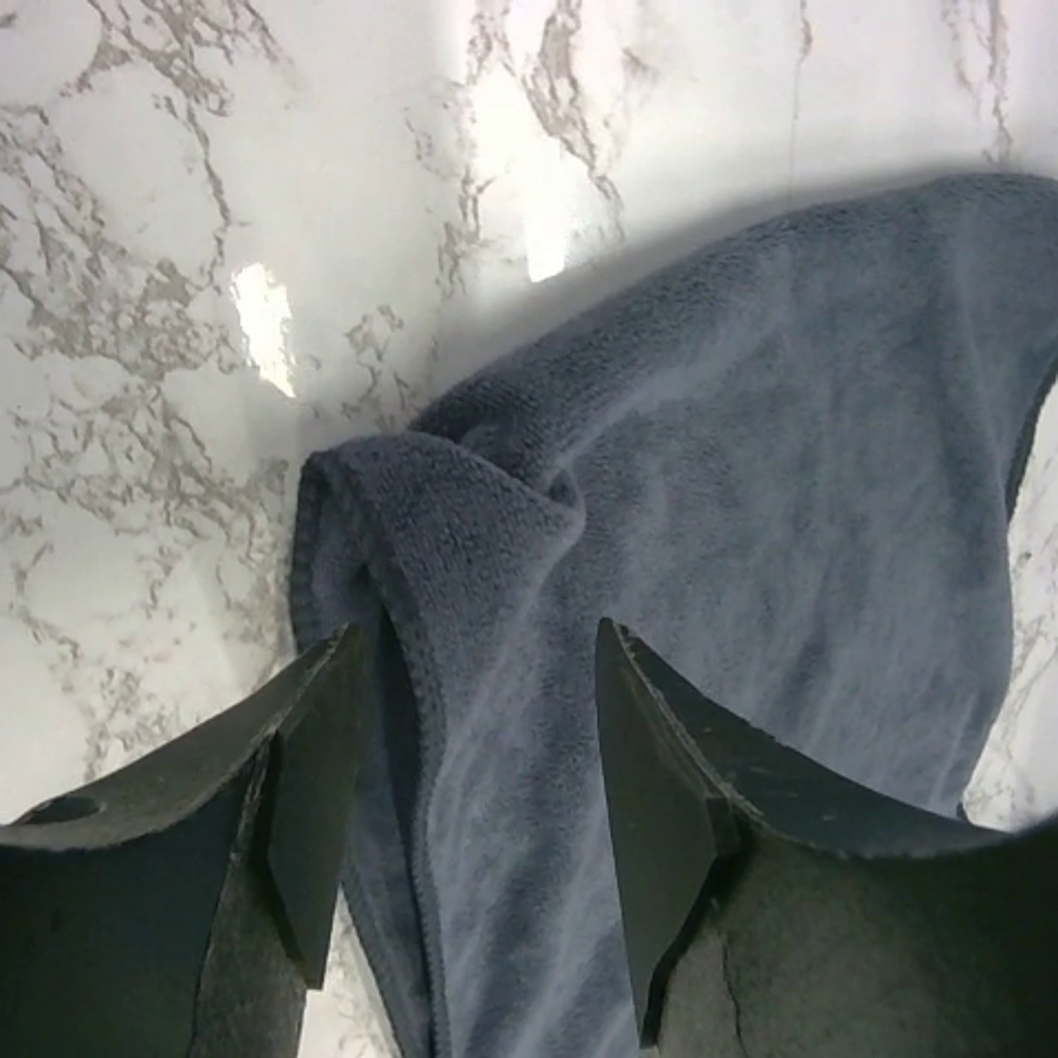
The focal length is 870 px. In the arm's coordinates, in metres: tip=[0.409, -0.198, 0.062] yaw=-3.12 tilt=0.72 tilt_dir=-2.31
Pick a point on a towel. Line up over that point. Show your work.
Towel: pixel (759, 461)
Going straight down, the gripper lands at: (432, 605)
Gap right in the picture ≈ 0.118 m
Gap up in the picture ≈ 0.001 m
Picture right, in the arm's axes = (cos(yaw), sin(yaw)) = (cos(-3.12), sin(-3.12)) = (-1.000, -0.022)
Picture up, in the arm's axes = (-sin(yaw), cos(yaw)) = (0.022, -1.000)
Move = gap right * picture right + gap up * picture up = 0.118 * (-1.000, -0.022) + 0.001 * (0.022, -1.000) = (-0.118, -0.004) m
New position = tip + move = (0.409, -0.198) + (-0.118, -0.004) = (0.291, -0.202) m
Distance to move = sqrt((-0.118)^2 + (-0.004)^2) = 0.118 m
Lined up before moving (within 0.02 m)? 0.118 >= 0.02, so no
